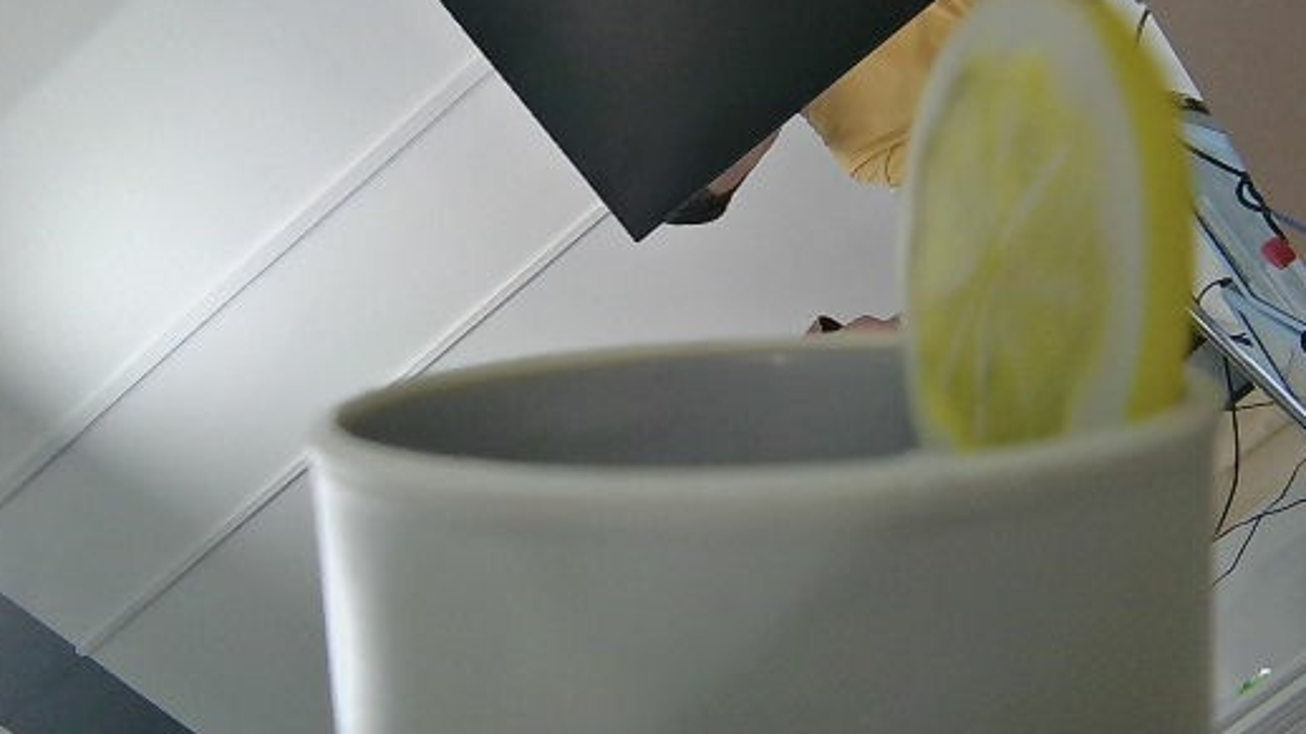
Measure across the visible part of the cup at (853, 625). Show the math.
Physical span ≈ 9.4 cm
Edges: (329, 625), (1206, 625)
Apparent span = 1206 - 329 = 877 px
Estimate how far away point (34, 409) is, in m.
2.703
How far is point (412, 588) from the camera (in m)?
0.110
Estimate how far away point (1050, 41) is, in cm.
17.5
